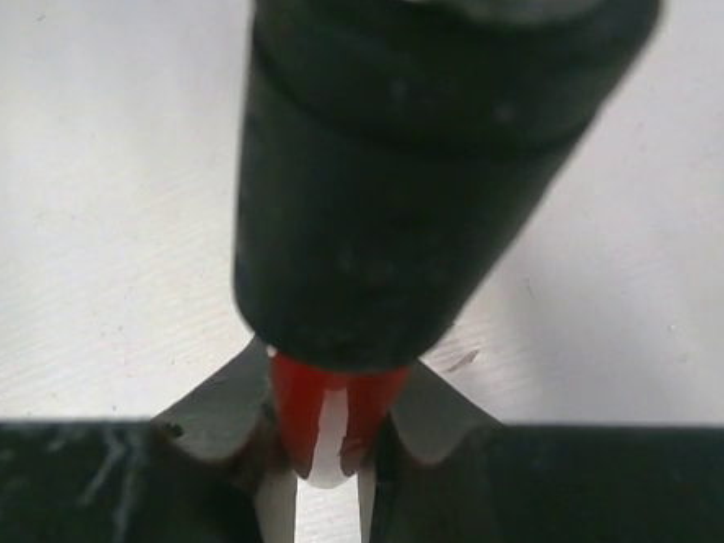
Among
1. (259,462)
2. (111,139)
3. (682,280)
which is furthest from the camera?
(111,139)

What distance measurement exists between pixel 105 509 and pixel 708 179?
0.922 feet

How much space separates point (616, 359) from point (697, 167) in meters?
0.086

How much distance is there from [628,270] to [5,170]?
0.326 meters

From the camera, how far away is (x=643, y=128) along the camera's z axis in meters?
0.272

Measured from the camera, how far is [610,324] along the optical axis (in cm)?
25.9

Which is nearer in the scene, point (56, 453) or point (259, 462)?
point (56, 453)

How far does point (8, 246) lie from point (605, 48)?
36.0 cm

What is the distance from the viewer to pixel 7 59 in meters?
0.366

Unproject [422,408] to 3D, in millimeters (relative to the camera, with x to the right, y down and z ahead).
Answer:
(8, 18, 86)

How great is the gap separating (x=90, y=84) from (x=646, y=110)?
287 millimetres

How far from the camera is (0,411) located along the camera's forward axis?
1.034 ft

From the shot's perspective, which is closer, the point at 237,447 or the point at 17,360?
the point at 237,447

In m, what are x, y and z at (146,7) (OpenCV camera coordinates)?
(-0.123, -0.151, 0.349)

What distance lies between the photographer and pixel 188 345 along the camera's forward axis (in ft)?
0.981

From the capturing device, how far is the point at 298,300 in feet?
0.166

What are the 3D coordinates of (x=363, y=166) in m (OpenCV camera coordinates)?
(0.000, -0.007, 0.041)

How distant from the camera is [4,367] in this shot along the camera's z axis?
0.320 metres

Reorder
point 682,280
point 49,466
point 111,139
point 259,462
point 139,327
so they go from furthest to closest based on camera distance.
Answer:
1. point 111,139
2. point 139,327
3. point 682,280
4. point 259,462
5. point 49,466

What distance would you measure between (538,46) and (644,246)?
0.805 feet

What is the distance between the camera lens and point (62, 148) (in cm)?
34.1

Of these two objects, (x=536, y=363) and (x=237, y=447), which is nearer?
(x=237, y=447)

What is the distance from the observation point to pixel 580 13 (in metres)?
0.041
